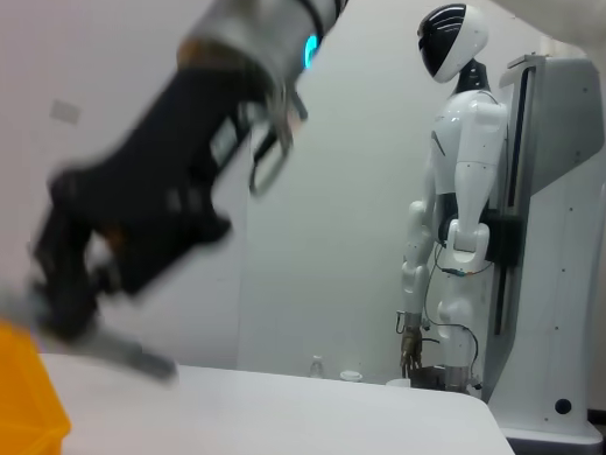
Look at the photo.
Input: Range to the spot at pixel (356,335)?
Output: 114.3 inches
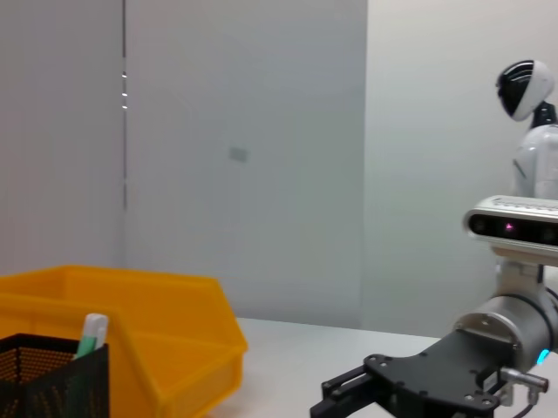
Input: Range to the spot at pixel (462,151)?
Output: 105.4 inches
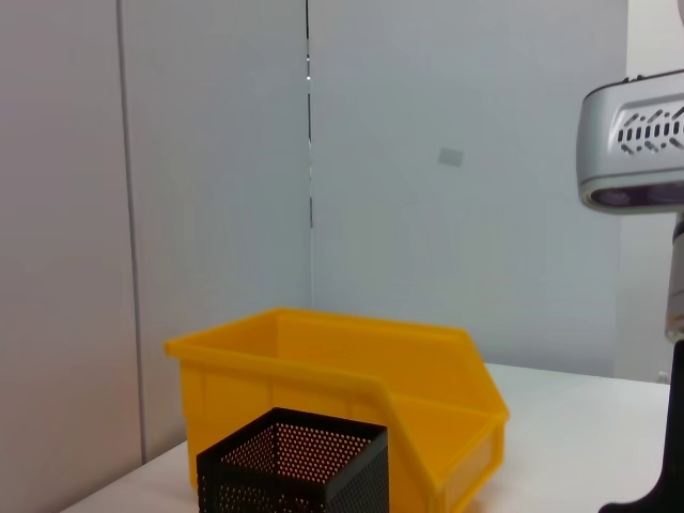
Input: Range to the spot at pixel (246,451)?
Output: 13.7 inches
